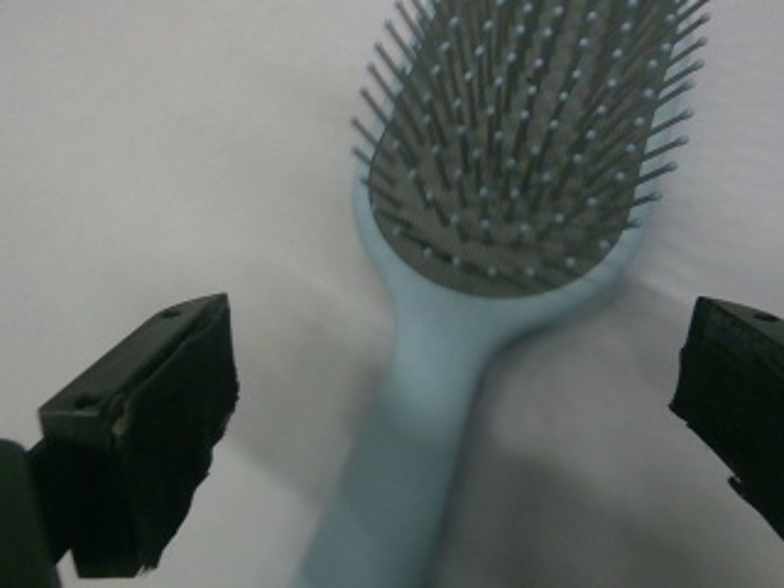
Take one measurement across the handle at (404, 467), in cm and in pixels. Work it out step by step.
Real span ≈ 2.2 cm
Endpoints: (357, 449), (450, 486)
Span in pixels = √((450 - 357)² + (486 - 449)²) = 100 px
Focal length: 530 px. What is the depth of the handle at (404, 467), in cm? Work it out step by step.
Distance = focal length · real span / span in pixels = 530 · 2.2 / 100 = 11.7 cm
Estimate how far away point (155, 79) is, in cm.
17.1
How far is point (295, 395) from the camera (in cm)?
13.5
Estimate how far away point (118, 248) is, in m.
0.15
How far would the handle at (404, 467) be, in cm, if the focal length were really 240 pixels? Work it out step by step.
Distance = focal length · real span / span in pixels = 240 · 2.2 / 100 = 5.3 cm
